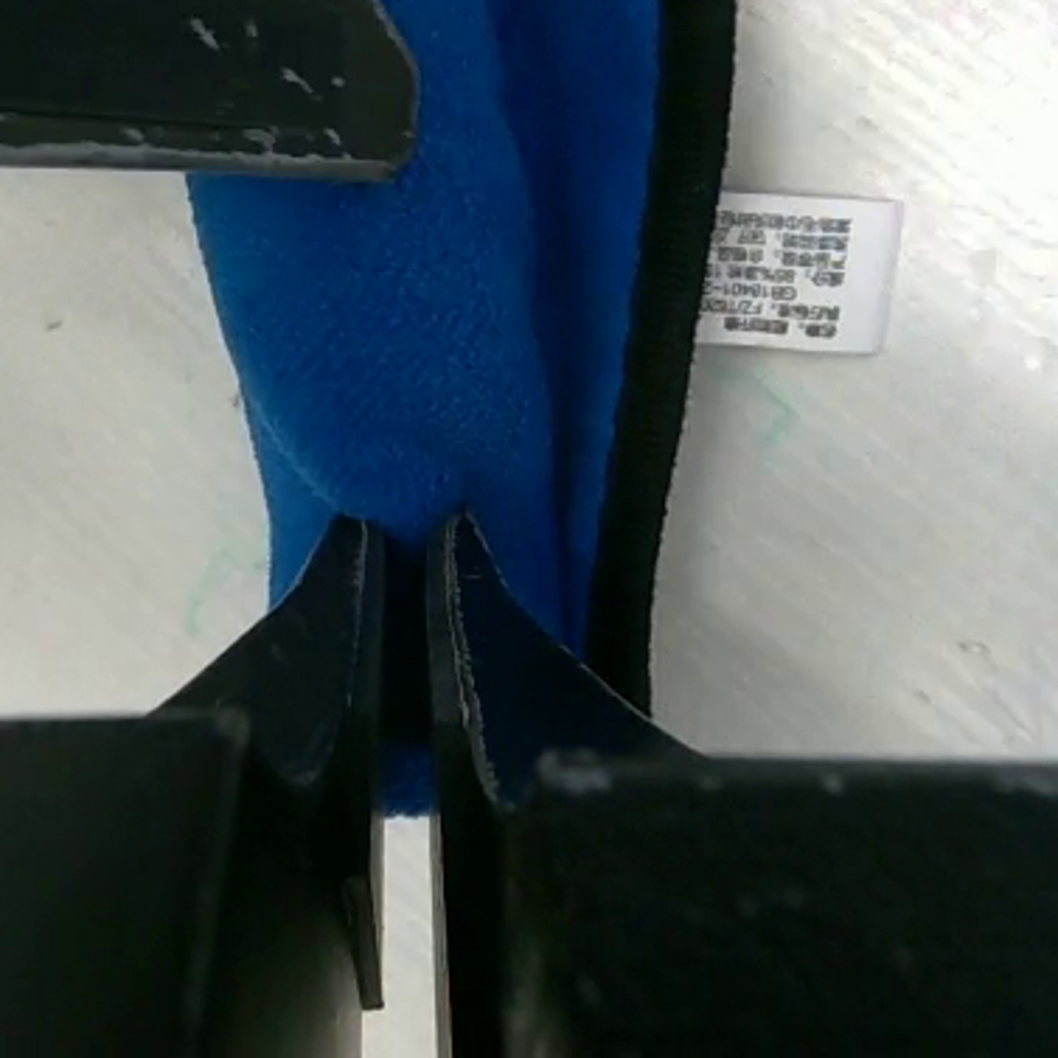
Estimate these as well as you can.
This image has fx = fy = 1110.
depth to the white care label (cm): 15.0
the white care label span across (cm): 2.4
